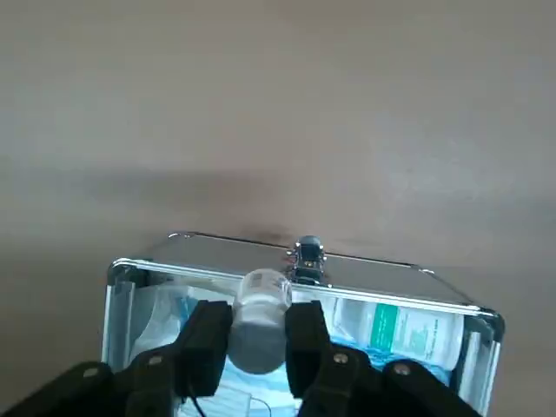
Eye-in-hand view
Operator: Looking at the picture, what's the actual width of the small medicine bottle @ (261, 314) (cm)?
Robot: approx. 2.0 cm
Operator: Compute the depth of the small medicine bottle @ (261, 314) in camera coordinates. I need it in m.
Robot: approx. 0.129 m
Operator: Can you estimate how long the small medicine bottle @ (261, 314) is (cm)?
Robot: approx. 4.7 cm
